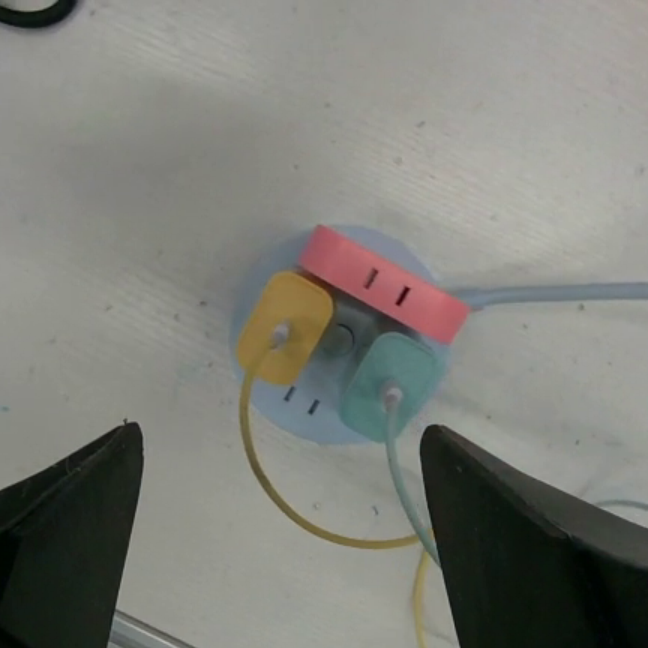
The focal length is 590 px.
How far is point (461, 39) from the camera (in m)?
0.26
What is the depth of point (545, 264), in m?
0.28
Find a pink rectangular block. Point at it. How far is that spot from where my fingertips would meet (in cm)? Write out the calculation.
Where the fingertips would meet: at (281, 440), depth ~ 14.9 cm
Pink rectangular block: at (332, 258), depth ~ 20.5 cm
Ahead = object depth - fingertip depth = 20.5 - 14.9 = 5.6 cm
Right of the fingertips ~ 1.7 cm
Down from the fingertips ~ -5.6 cm
Distance = sqrt(ahead**2 + right**2 + down**2) = sqrt(5.6**2 + 1.7**2 + (-5.6)**2) = 8.1 cm
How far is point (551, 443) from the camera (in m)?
0.30
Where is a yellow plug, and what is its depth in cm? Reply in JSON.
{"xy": [293, 300], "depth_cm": 22.2}
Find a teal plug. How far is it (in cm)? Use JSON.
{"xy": [399, 360], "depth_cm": 22.4}
